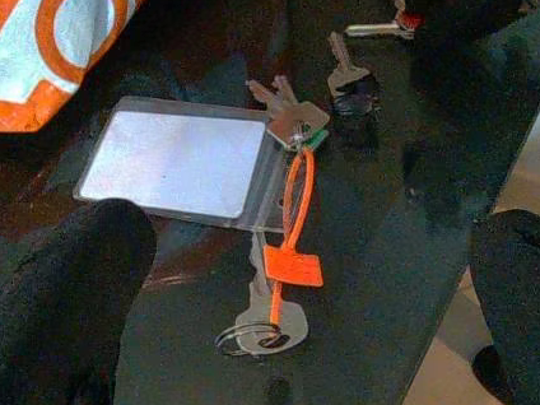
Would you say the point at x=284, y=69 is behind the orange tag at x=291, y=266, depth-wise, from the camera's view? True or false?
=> true
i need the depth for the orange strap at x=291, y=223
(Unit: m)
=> 0.218
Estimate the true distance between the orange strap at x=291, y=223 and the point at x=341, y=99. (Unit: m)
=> 0.067
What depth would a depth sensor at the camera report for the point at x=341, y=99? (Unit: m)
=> 0.243
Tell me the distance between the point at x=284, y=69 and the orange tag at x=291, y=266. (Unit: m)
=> 0.111
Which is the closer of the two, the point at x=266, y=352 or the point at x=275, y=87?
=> point at x=266, y=352
